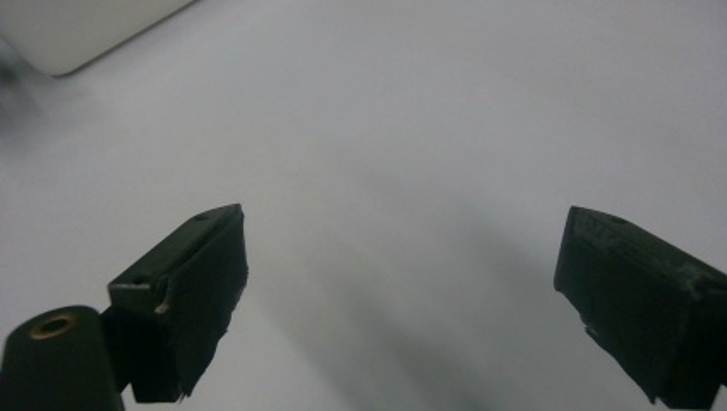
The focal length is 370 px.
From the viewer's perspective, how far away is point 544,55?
253mm

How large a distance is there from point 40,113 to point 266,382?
0.920ft

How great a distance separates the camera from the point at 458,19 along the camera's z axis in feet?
0.939

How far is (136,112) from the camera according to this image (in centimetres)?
27.1

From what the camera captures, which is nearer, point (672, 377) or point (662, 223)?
point (672, 377)

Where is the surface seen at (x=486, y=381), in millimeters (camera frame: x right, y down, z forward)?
(51, 73, 154)

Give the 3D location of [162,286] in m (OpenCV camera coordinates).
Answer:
(-0.034, 0.014, 0.062)

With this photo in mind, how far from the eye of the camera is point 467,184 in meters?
0.206

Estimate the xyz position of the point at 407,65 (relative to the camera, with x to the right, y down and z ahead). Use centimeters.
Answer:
(3.1, -9.9, 26.4)

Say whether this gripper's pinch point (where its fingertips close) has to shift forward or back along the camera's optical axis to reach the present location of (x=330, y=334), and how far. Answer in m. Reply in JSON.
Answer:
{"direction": "forward", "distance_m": 0.059}

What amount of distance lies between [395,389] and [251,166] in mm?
150

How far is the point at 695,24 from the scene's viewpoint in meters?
0.252

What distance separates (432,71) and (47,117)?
0.290m

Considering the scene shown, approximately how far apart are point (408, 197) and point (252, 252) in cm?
8.9

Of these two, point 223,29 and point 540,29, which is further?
point 223,29

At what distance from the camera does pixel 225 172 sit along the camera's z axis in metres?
0.231

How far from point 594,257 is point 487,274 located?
10.2 centimetres

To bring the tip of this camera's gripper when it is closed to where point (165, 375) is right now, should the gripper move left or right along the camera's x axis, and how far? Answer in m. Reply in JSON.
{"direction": "left", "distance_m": 0.043}

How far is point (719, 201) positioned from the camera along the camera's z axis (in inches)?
7.19

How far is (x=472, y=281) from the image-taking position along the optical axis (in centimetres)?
17.7

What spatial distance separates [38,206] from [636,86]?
382 mm

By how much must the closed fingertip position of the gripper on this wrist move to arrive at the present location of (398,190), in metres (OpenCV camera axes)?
(0.011, -0.014, 0.096)

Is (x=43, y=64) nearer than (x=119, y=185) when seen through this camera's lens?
No

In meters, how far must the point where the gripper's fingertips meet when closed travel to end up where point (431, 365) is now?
0.081

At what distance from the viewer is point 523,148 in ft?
0.701

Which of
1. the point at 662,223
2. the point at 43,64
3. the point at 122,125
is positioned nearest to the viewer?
the point at 662,223

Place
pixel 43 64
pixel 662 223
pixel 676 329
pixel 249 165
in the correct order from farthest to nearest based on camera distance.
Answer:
pixel 43 64, pixel 249 165, pixel 662 223, pixel 676 329
